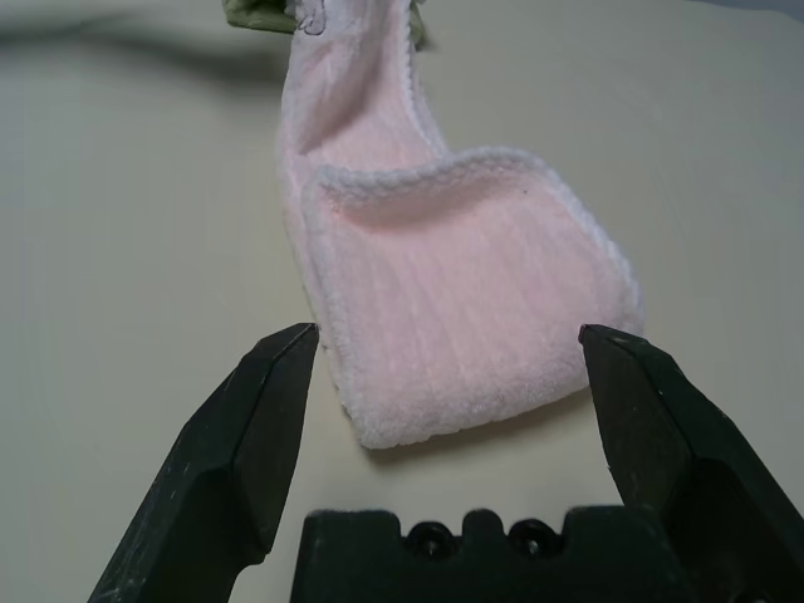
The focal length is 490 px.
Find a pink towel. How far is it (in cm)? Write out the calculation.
Position in the image: (456, 270)
Edge pixels: (294, 246), (548, 168)
Size in the image = √((548 − 294)² + (246 − 168)²) = 266 px
True size ≈ 12.4 cm
Distance = focal length × true size / size in the image = 490 × 12.4 / 266 = 22.8 cm
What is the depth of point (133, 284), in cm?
21.1
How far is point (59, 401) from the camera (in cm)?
17.0
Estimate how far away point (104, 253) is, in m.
0.218
